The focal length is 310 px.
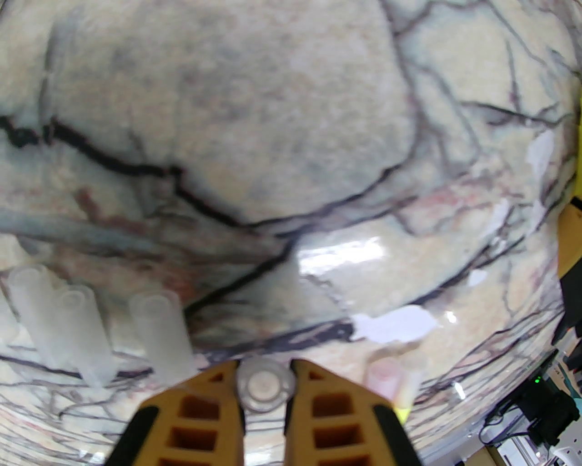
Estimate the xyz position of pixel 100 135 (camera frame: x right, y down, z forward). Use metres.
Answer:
(-0.042, -0.022, 0.067)

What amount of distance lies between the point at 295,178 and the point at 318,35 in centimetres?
4.0

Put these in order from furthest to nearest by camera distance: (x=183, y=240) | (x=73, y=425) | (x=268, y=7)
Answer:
(x=73, y=425), (x=183, y=240), (x=268, y=7)

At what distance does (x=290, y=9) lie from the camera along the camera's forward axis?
2.44 inches

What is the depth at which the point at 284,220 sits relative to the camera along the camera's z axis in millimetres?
85

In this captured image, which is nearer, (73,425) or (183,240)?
(183,240)

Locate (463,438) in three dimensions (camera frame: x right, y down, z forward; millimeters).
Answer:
(302, 323, 278)

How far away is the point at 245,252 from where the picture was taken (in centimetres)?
8.7

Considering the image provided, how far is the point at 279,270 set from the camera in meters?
0.091

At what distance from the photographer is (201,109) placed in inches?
2.73

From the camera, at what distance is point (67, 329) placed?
0.086 metres

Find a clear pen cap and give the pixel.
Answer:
[265, 386]

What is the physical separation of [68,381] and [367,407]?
0.121m

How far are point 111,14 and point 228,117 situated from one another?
44mm

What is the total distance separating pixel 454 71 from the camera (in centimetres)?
7.4

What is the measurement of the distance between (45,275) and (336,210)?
0.310ft

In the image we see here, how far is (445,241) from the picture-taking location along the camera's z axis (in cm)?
10.0

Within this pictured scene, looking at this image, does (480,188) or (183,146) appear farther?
(480,188)
